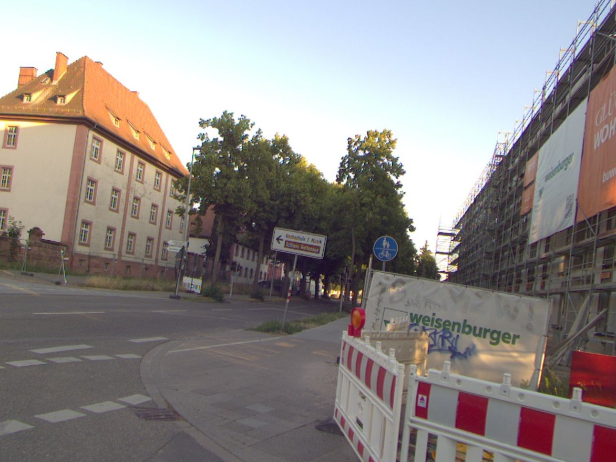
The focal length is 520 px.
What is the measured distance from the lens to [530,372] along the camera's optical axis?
9286 millimetres

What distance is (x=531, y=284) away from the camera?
38.2 m

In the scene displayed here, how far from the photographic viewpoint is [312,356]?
451 inches

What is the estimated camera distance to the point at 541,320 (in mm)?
9390

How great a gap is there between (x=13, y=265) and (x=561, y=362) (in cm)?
3010

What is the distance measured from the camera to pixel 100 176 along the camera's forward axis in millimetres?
41577

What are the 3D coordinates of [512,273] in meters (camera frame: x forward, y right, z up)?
(43.83, 16.43, -3.35)

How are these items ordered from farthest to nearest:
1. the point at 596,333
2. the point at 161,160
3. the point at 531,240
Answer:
1. the point at 161,160
2. the point at 531,240
3. the point at 596,333

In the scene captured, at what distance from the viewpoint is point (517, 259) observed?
124 feet

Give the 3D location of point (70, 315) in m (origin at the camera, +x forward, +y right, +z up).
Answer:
(12.64, -6.09, -2.08)

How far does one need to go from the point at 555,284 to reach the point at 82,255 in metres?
33.5

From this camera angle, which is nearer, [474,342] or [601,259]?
[474,342]

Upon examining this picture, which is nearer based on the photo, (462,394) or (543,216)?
(462,394)

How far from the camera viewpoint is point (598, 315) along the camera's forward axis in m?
24.7

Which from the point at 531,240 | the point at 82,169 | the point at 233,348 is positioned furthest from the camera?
the point at 82,169

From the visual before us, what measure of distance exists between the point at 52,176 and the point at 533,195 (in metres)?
34.5

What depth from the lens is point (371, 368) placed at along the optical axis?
4.72 meters

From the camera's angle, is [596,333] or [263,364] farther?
[596,333]

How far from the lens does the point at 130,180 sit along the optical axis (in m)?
46.5

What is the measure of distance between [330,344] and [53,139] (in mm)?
33412

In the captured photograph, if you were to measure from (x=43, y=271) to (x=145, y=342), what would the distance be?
1079 inches

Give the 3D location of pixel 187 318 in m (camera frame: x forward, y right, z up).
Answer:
(17.19, -4.12, -2.84)

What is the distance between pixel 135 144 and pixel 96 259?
34.9 ft
